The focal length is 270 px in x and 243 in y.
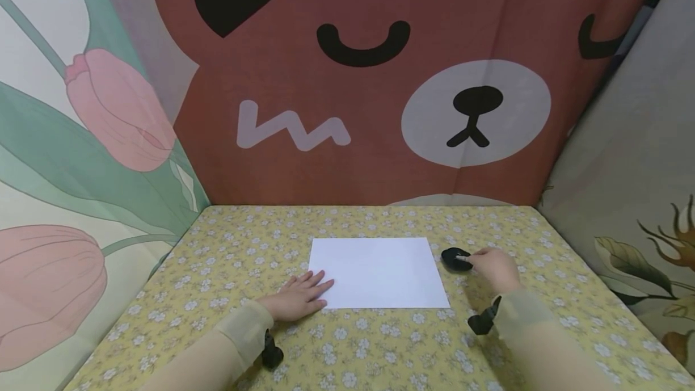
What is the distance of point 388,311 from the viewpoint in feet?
1.742

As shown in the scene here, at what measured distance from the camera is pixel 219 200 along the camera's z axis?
839mm

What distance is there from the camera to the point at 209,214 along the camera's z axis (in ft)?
2.658

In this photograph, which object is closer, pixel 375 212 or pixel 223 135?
pixel 223 135

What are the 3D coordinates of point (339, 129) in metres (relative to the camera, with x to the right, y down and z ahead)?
(-0.021, -0.184, 0.670)

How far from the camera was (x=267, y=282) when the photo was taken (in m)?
0.591

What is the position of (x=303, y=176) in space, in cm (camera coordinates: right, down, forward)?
(-12.6, -6.2, 77.2)

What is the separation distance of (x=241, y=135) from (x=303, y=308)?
48.7 cm

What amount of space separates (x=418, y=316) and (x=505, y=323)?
6.60 inches

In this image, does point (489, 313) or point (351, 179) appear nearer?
point (489, 313)

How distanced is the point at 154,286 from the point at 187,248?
122mm

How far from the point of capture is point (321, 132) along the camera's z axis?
67.5 centimetres

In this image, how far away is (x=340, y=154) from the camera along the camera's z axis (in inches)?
28.47

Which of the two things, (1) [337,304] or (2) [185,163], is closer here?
(1) [337,304]

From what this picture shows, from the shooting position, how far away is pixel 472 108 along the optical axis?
629mm

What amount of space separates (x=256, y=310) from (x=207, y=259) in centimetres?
30.2

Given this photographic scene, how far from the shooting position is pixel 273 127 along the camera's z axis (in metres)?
0.679

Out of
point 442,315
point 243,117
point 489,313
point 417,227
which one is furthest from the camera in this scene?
point 417,227

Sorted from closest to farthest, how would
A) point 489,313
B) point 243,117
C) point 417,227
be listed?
1. point 489,313
2. point 243,117
3. point 417,227

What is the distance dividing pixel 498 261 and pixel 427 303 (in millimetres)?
169

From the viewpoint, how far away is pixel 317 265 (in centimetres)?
63.2

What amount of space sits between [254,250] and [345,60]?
0.537m

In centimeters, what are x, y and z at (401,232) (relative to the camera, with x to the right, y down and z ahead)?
(14.7, 11.1, 72.4)
